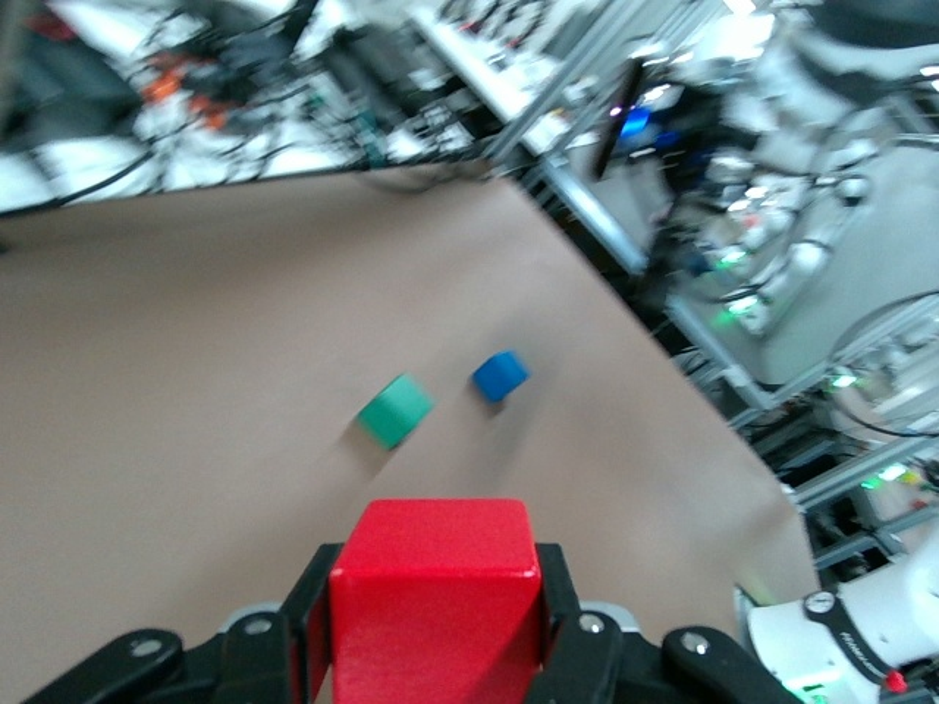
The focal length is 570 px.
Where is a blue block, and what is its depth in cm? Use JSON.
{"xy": [503, 373], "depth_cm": 76.9}
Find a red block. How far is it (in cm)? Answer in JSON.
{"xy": [435, 580], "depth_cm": 12.8}
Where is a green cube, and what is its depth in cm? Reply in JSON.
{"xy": [396, 411], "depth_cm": 57.5}
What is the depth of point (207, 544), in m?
0.41
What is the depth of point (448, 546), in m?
0.14
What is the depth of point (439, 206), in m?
1.06
